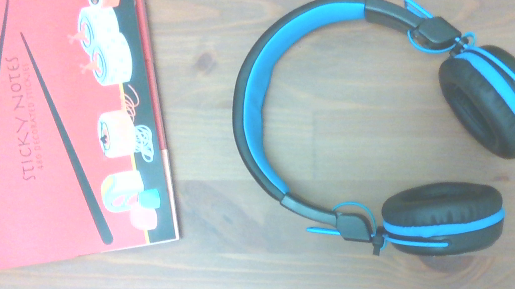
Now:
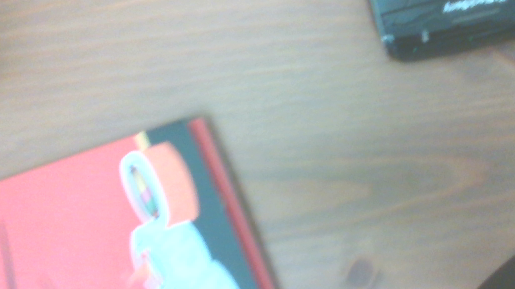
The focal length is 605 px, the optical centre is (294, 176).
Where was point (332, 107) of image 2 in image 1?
out of view
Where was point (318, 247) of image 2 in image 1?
[184, 42]
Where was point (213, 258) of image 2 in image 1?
[121, 31]
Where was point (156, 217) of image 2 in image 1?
[96, 2]
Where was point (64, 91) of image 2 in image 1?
out of view
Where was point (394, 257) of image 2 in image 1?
[225, 55]
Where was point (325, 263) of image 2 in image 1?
[186, 52]
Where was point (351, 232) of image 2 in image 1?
[204, 36]
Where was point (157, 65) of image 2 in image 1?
out of view
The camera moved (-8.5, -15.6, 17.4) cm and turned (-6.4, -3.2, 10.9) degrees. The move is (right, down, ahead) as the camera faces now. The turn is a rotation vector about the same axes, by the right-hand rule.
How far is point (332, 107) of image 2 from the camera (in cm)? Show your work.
Match in image 1: out of view, so can't triangulate
Estimated depth ≈ 23.3 cm
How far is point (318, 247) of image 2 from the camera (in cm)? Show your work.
Match in image 1: (184, 42)
Lens distortion: small
Corrected for the turn = (184, 42) rotated by (6.4, 3.2, -10.9) degrees = (185, -8)
Disparity in y = -8 − 247 = -255 px
Pixels from centre = -8 − 176 = -184 px
Depth = (focal length × move down − pixels from centre × move ahead) / disparity = (605 × (-15.6) − (-184) × 17.4) / (-255) = (-9438 − (-3201.6)) / (-255) = -6236.4 / (-255) = 24.5 cm
